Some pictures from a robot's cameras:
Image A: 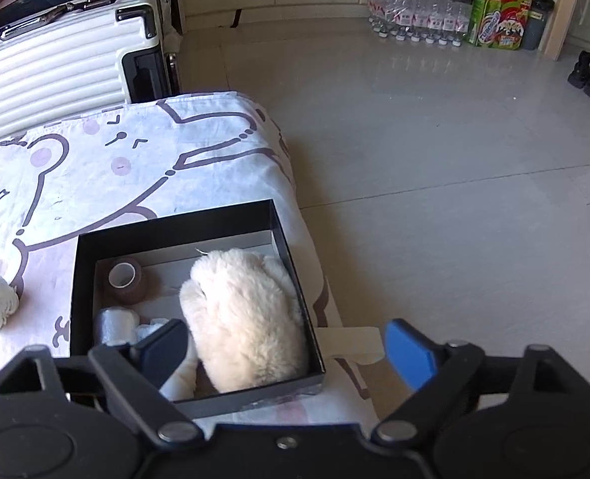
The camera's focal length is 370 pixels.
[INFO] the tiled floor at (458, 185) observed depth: 73 cm.
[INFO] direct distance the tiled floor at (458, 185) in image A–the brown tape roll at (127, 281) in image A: 66 cm.
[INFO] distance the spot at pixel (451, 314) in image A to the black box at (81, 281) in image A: 52 cm.
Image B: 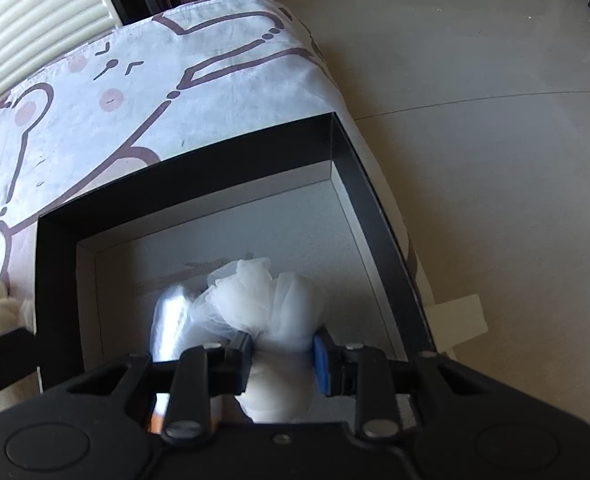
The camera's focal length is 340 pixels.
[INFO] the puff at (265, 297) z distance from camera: 13 cm.
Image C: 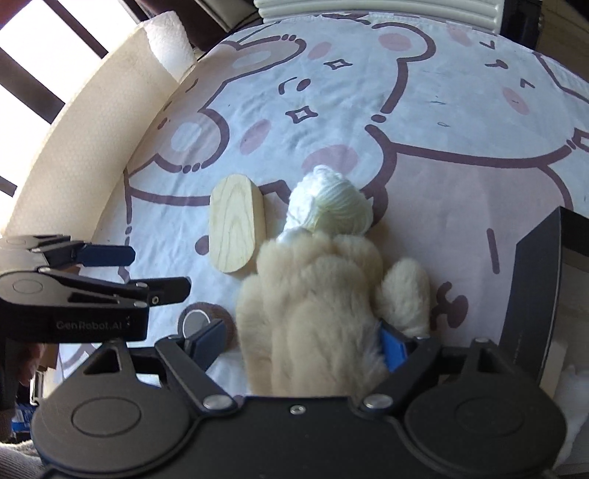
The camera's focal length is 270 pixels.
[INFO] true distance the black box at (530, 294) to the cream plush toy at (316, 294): 14 cm.
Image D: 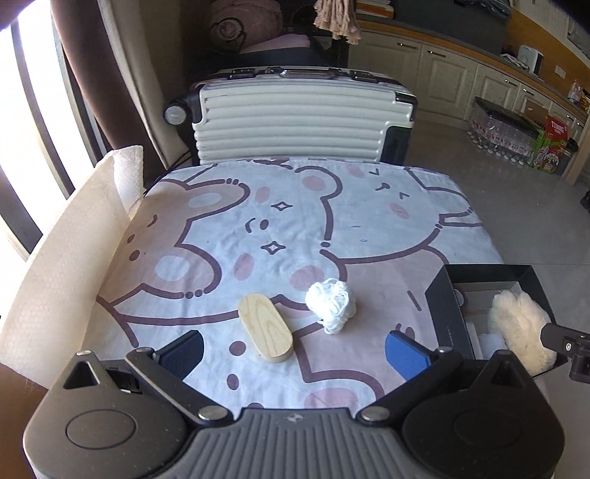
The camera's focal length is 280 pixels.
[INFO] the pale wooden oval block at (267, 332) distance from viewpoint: 32 cm.
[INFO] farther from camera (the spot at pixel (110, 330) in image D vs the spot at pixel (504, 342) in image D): The spot at pixel (110, 330) in image D.
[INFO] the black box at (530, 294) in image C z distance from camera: 13 cm.
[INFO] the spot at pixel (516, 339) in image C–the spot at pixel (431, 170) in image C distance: 15 cm.
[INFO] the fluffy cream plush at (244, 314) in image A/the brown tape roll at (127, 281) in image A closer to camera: The fluffy cream plush.
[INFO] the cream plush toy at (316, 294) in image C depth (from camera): 12 cm.
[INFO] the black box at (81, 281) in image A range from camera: 30 cm.
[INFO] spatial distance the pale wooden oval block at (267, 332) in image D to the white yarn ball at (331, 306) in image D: 8 cm.
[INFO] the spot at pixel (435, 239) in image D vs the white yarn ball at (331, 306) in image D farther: The spot at pixel (435, 239) in image D.
